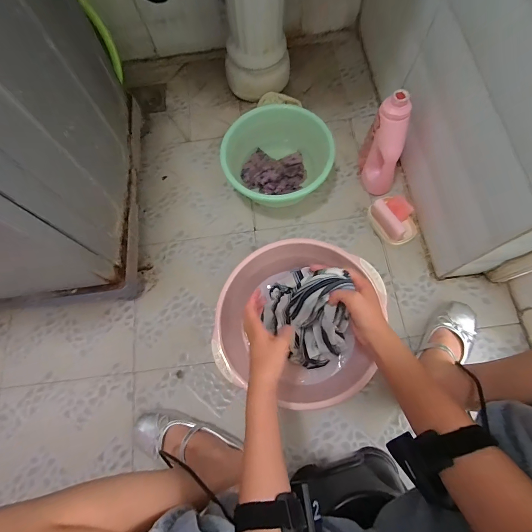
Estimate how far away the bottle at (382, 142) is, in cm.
68.2
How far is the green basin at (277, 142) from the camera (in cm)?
73.3
